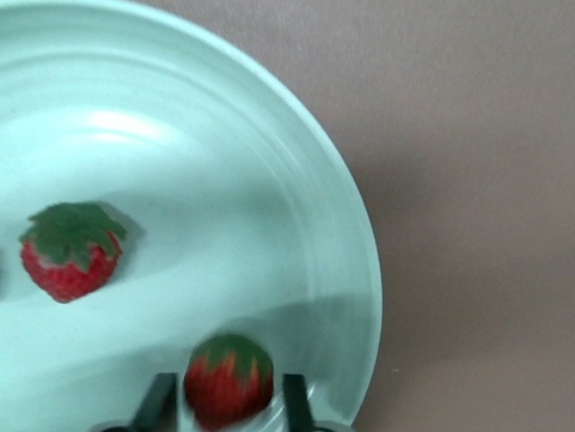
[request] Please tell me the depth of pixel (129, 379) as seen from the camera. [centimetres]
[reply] Roughly 17.4 centimetres from the viewpoint.
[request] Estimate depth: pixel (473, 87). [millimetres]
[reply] That's 168 millimetres.
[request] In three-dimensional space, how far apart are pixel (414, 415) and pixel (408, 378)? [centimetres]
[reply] Somewhere around 1.7 centimetres.
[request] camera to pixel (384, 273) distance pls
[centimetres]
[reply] It's 17.8 centimetres away.
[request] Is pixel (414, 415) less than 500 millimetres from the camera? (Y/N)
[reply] Y.
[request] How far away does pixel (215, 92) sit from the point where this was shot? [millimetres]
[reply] I'd say 147 millimetres.
